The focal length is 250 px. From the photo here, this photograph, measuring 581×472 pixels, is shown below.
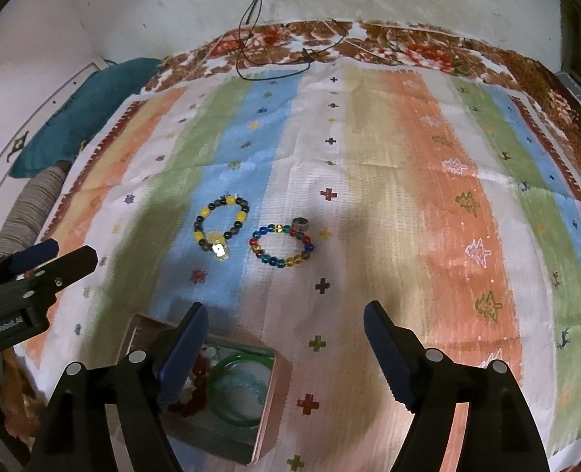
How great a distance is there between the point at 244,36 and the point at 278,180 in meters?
0.767

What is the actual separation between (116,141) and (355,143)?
610mm

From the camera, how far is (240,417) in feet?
0.577

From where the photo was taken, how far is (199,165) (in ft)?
1.236

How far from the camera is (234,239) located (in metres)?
0.287

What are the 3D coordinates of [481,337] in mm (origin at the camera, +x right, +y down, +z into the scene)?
(191, 100, 177)

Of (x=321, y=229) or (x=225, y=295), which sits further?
(x=321, y=229)

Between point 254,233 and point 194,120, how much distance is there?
13.56 inches

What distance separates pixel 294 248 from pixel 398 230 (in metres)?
0.118

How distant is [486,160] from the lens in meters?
0.296

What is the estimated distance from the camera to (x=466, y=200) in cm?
26.1

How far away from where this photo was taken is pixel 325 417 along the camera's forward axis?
16.7 centimetres

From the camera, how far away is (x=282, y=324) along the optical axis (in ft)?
0.741

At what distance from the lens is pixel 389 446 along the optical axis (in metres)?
0.140

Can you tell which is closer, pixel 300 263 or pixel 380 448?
pixel 380 448

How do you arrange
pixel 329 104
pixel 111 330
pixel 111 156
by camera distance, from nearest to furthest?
pixel 111 330, pixel 329 104, pixel 111 156

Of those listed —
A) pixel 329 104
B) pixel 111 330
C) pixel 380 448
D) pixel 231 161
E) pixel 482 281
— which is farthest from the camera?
pixel 329 104

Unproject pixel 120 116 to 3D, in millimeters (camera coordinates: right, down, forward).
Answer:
(-562, -402, 609)

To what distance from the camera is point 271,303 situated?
238 mm

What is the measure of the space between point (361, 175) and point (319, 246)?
11.6cm

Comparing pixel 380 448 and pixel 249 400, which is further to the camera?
pixel 249 400

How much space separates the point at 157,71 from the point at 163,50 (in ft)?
0.494

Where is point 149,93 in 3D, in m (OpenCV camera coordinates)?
(-0.492, -0.505, 0.663)
